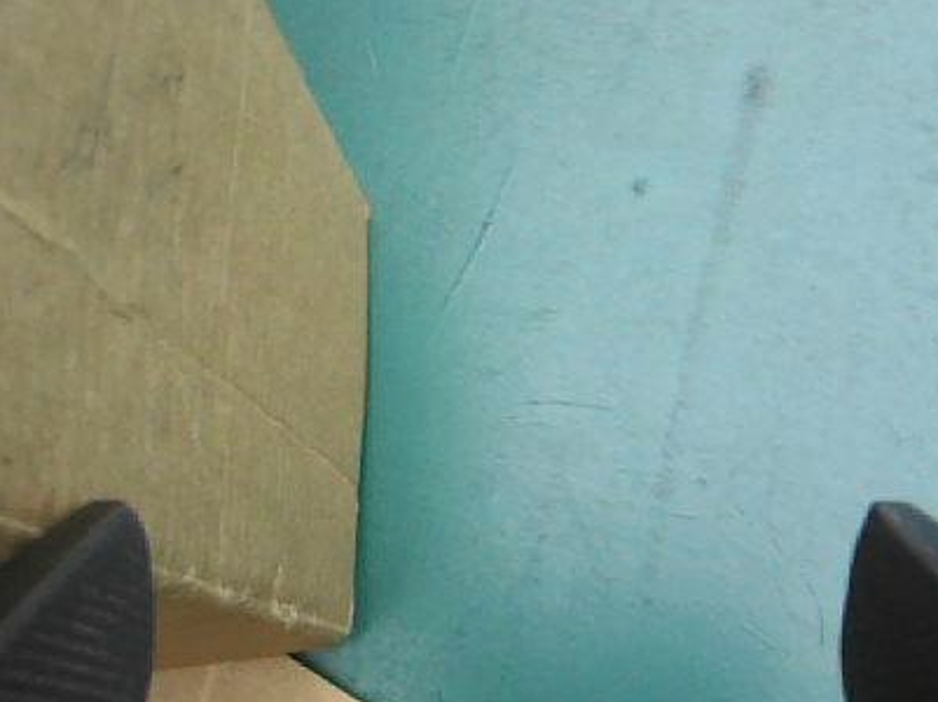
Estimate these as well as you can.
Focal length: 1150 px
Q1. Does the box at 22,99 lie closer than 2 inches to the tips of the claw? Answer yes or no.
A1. No.

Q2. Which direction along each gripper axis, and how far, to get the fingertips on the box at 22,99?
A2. 1.9 inches left, 1.9 inches up, 0.5 inches forward.

